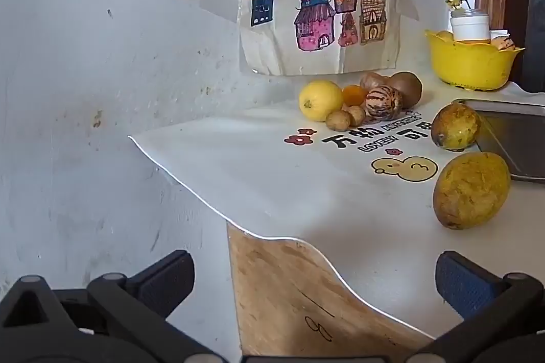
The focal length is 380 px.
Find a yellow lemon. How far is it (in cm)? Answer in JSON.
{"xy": [321, 97], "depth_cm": 46.6}
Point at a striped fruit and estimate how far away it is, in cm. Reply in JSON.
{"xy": [383, 101], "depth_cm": 48.8}
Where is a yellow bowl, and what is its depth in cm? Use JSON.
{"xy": [482, 67], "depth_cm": 67.0}
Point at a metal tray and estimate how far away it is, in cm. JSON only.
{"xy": [539, 141], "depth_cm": 46.6}
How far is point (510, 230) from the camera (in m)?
0.269
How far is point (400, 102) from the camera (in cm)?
51.0
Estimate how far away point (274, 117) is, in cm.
50.1
